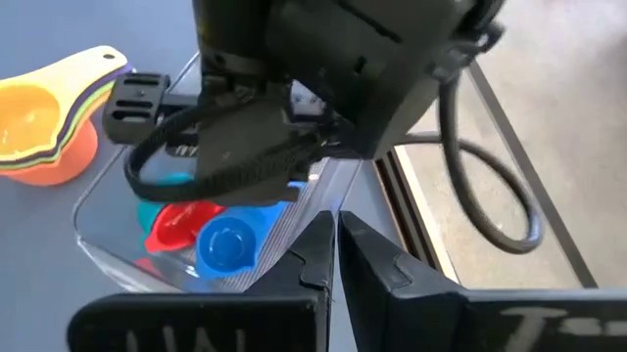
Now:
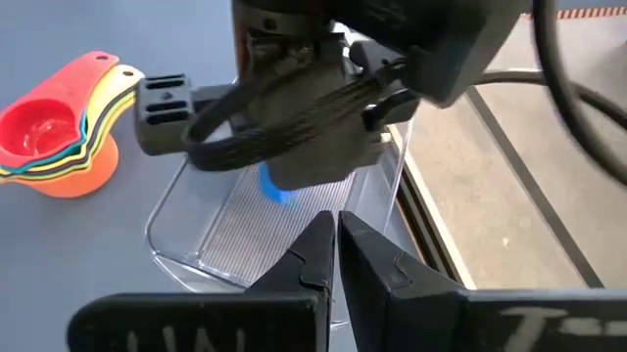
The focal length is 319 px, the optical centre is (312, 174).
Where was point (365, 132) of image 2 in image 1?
moved
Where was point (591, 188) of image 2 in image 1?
[590, 178]
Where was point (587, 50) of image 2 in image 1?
[602, 34]
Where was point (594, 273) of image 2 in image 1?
[583, 262]
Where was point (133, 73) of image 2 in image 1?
[115, 56]
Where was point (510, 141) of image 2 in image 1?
[513, 127]
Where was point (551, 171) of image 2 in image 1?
[551, 160]
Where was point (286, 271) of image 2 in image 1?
on the gripper
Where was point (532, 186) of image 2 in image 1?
[531, 174]
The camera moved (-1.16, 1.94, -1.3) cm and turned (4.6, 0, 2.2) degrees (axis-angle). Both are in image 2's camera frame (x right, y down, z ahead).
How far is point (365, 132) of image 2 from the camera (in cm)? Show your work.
In image 1: it moved, so can't triangulate
Estimated depth ≈ 15.7 cm
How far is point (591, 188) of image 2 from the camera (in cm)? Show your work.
In image 1: (590, 178)
Lens distortion: small
With the camera's turn undone = (590, 178) rotated by (-4.6, 0, -2.2) degrees = (591, 193)
Shift in y = 193 − 188 = 5 px, too small to triangulate
Estimated depth ≈ 136.8 cm
